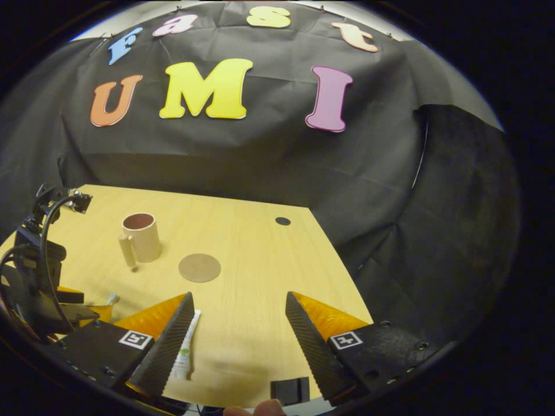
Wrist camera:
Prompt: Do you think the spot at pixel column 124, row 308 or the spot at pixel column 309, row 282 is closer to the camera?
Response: the spot at pixel column 124, row 308

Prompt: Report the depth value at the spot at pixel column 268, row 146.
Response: 64.5 cm

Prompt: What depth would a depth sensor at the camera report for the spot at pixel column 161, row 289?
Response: 26.4 cm

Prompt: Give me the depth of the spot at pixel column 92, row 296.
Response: 18.0 cm

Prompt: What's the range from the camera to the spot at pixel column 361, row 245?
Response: 81.5 cm

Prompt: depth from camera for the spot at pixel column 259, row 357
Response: 19.4 cm

